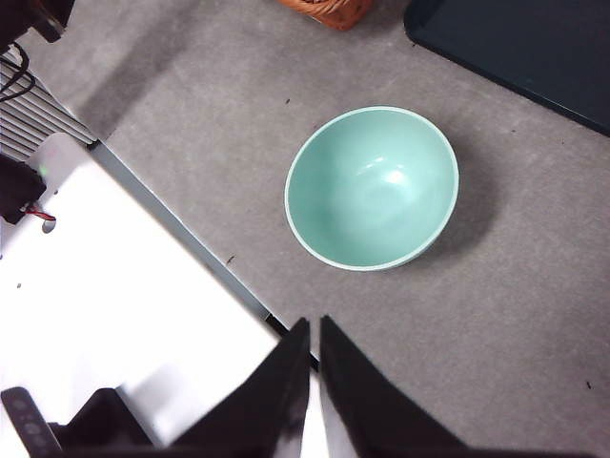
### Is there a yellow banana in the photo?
No, there is no banana in view.

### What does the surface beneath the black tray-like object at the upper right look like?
It is a flat, mottled grey-brown surface.

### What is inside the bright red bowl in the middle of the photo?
The bowl is pale green, and it's empty.

### Determine the distance from the point at x=371, y=185 to point x=217, y=114. Roughly is fine.
18 cm

### I need to know which of the point at x=371, y=185 and point x=109, y=178 is farther from the camera.
point x=109, y=178

### Guess how far point x=489, y=258 is from the lens. Roughly is fine.
30 cm

